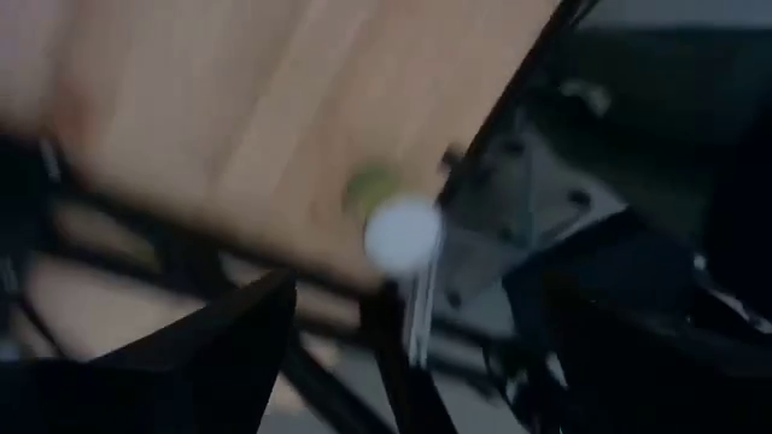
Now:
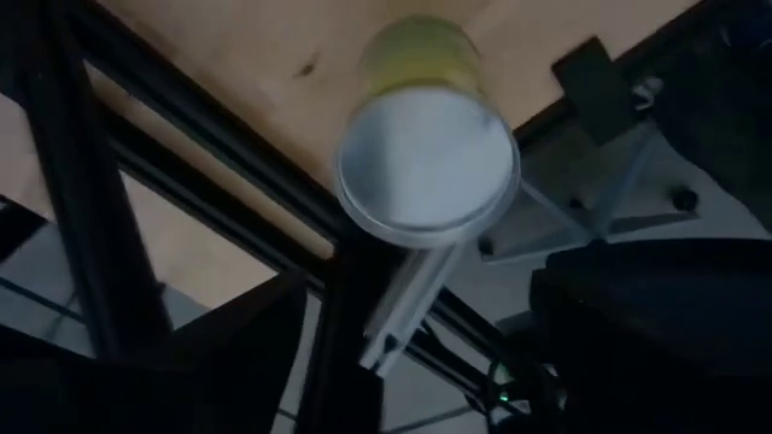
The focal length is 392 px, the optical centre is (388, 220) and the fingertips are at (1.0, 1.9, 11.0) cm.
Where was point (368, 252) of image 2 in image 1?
[383, 307]
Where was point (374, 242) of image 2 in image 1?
[382, 300]
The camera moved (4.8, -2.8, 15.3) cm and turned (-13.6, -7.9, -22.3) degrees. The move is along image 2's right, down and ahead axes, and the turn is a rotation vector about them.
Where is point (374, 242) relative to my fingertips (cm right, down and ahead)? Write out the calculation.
In image 1: (382, 300)
Lens distortion: small
Without the rotation = (382, 300) rotated by (13.6, 7.9, 22.3) degrees = (423, 210)
Disparity in x = 423 - 374 = 49 px
Pixels from centre = 423 - 388 = 35 px
Depth = (focal length * move right - pixels from centre * move ahead) / disparity = (392 * 4.8 - 35 * 15.3) / 49 = (1881.6 - 535.5) / 49 = 1346.1 / 49 = 27.5 cm
Right of the camera = (x - centre x) * depth / focal length = (374 - 388) * 27.5 / 392 = -1.0 cm
Down from the camera = (y - centre y) * depth / focal length = (242 - 220) * 27.5 / 392 = 1.5 cm
Offset = (right, down, depth) - fingertips = (-1.0, 1.5, 27.5) - (1.0, 1.9, 11.0) = (-2.0, -0.4, 16.5) cm
Between the fingers? no
